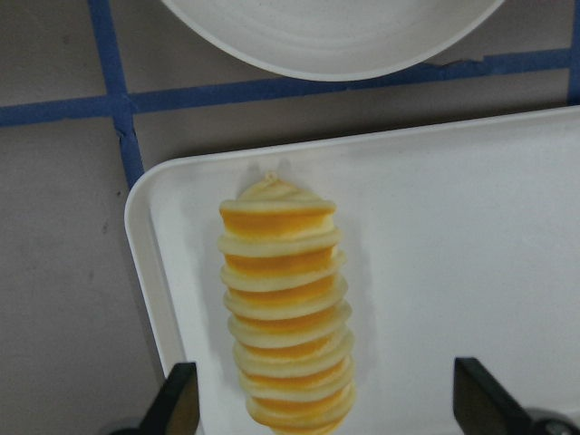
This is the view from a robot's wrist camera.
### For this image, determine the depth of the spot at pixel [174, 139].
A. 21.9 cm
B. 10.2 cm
A

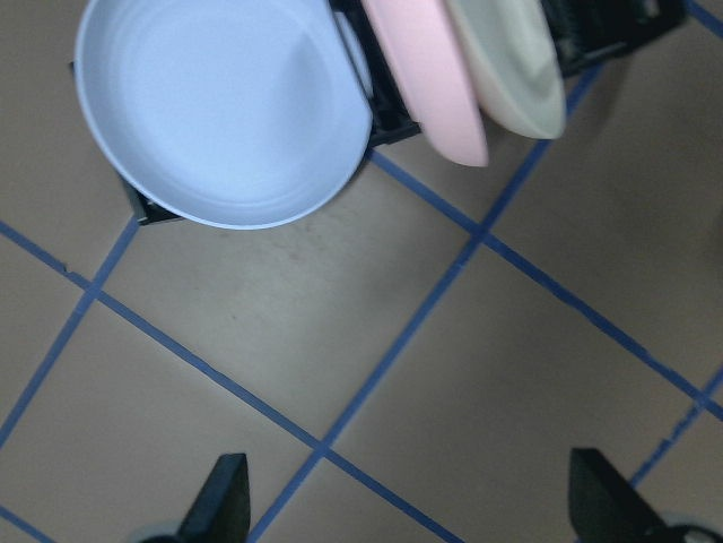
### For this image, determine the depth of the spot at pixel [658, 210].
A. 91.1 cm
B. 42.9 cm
B

